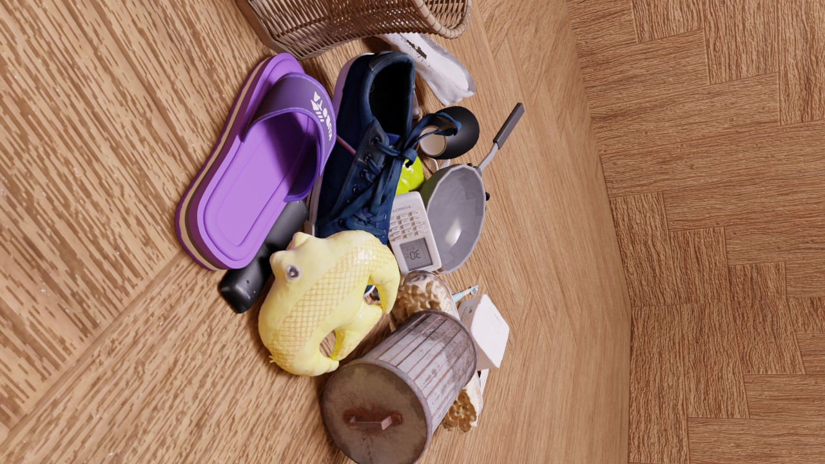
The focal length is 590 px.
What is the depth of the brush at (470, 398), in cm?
87.1
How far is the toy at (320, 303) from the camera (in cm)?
61.3
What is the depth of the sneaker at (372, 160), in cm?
66.6
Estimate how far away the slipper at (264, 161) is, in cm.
58.8
